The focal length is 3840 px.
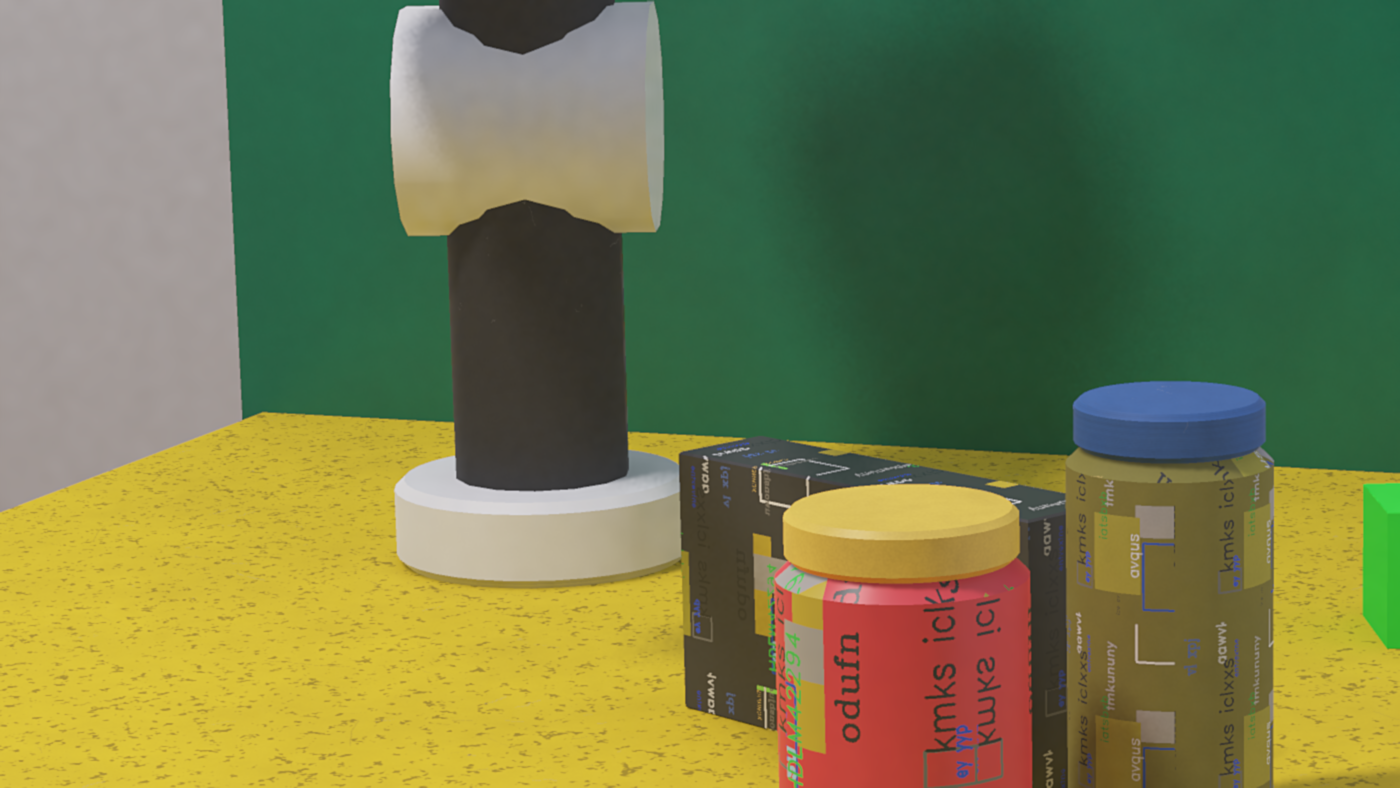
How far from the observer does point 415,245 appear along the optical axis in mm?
1879

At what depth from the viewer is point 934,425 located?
179.3cm

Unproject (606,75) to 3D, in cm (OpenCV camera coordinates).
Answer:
(-3.7, -12.5, 151.4)

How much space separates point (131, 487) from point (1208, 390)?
71.1cm

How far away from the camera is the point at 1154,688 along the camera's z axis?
115.4cm

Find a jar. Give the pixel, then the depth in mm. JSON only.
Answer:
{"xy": [1170, 588], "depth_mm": 1148}

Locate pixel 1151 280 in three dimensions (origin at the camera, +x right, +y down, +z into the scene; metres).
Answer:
(0.204, -0.051, 1.741)

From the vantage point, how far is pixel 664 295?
6.015 ft

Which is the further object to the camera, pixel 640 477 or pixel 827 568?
pixel 640 477

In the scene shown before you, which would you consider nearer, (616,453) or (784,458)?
(784,458)

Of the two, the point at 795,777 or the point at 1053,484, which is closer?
the point at 795,777

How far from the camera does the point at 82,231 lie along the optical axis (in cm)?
348.8

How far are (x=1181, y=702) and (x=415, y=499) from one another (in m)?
0.482

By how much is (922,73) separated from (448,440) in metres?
0.291

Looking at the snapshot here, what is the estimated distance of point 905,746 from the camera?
1.087 meters

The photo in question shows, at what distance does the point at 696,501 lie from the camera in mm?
1332

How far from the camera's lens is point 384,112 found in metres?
1.873

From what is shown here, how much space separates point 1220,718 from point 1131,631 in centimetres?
3.8
